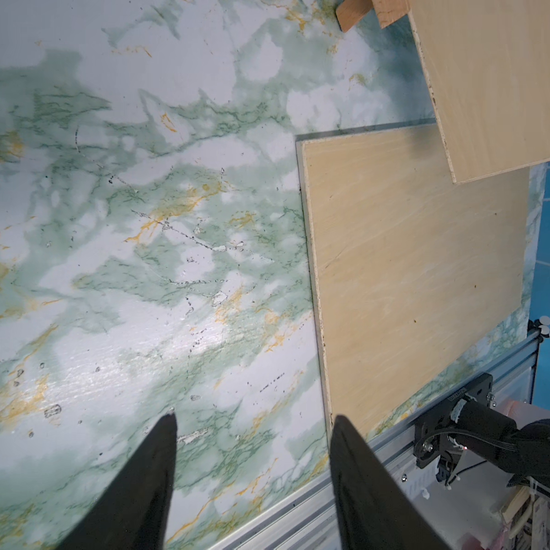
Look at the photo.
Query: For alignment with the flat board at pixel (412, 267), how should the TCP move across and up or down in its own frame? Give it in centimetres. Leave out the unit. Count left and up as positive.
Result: (-19.1, -8.2)
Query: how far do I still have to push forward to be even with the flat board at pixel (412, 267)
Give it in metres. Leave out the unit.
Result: 0.252
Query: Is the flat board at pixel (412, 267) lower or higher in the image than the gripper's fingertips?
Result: higher
